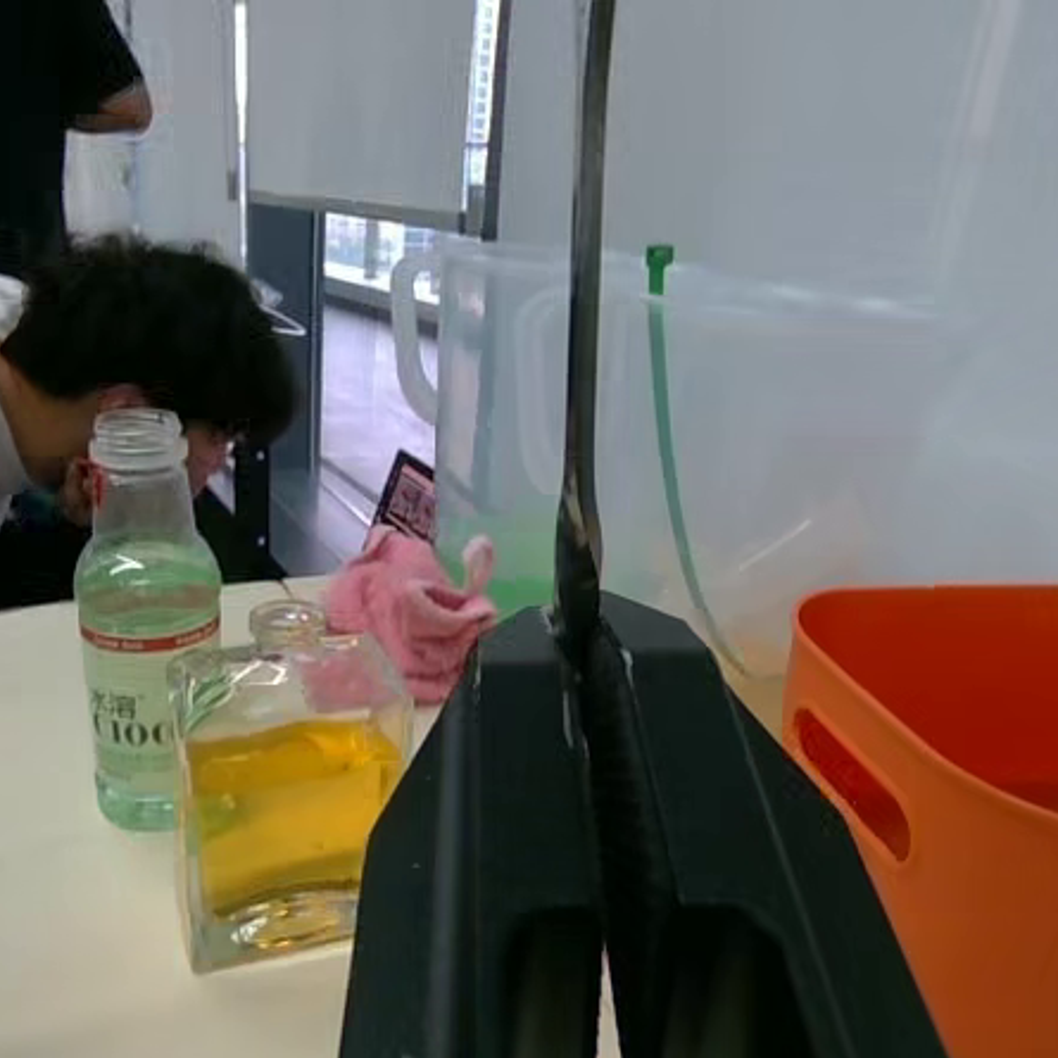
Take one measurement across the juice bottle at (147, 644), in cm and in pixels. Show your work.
Actual span ≈ 20.2 cm
Opposite edges: (147, 410), (147, 830)
Span in pixels = 830 - 410 = 420 px
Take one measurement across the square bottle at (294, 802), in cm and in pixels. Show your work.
Actual span ≈ 14.9 cm
Opposite edges: (284, 597), (302, 949)
Span in pixels = √((302 - 284)² + (949 - 597)²) = 352 px
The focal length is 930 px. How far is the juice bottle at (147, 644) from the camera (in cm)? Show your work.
Distance from the camera = focal length × actual span / span in pixels = 930 × 20.2 / 420 = 44.7 cm
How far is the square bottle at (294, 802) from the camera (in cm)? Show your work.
Distance from the camera = focal length × actual span / span in pixels = 930 × 14.9 / 352 = 39.4 cm
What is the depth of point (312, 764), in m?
0.370
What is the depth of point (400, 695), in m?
0.391
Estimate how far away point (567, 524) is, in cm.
8.6
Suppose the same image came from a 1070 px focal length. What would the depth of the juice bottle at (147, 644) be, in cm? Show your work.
Distance from the camera = focal length × actual span / span in pixels = 1070 × 20.2 / 420 = 51.5 cm
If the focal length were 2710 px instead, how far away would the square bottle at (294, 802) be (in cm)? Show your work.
Distance from the camera = focal length × actual span / span in pixels = 2710 × 14.9 / 352 = 114.7 cm
